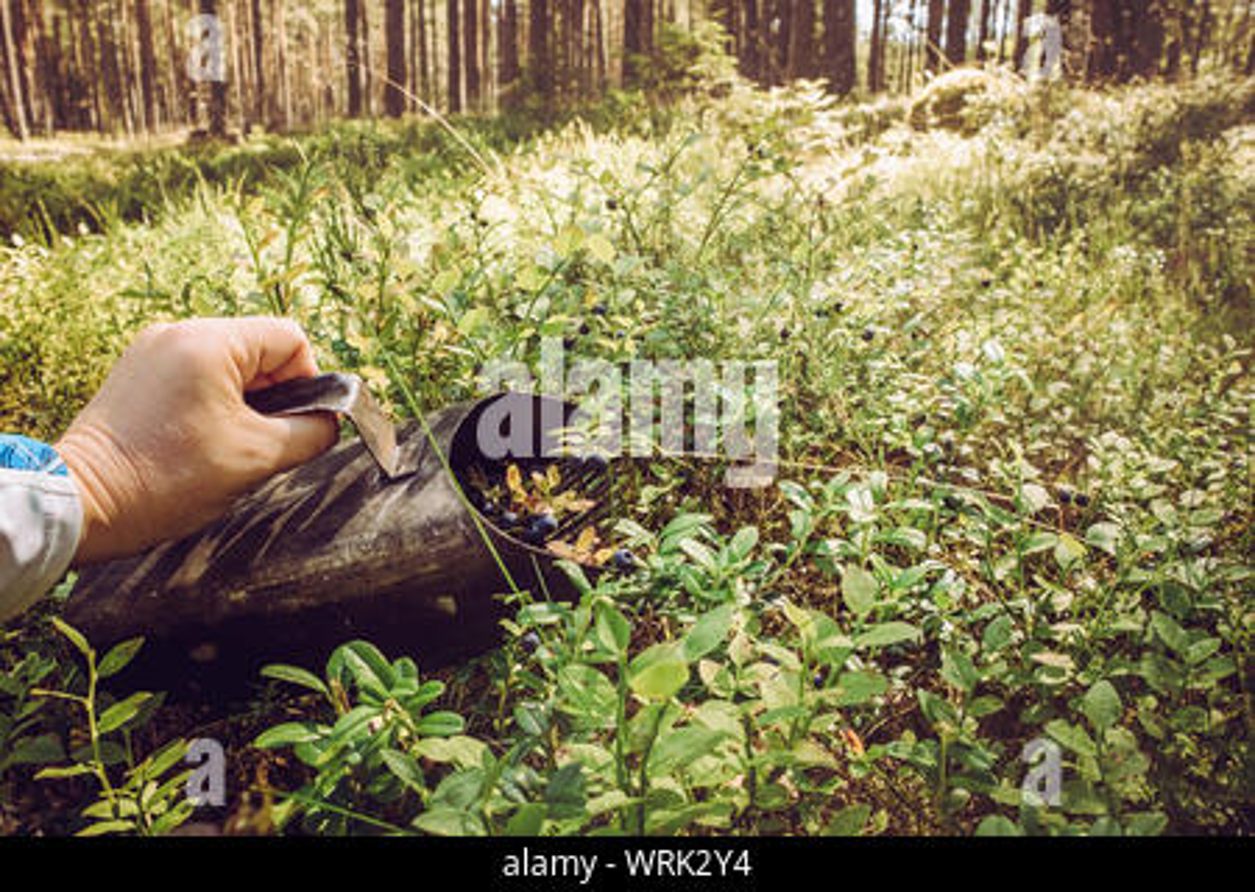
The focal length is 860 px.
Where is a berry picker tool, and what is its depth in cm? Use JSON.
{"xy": [344, 547], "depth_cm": 32.5}
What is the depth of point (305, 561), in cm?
32.7
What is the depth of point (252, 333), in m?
0.334
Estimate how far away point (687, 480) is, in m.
0.470
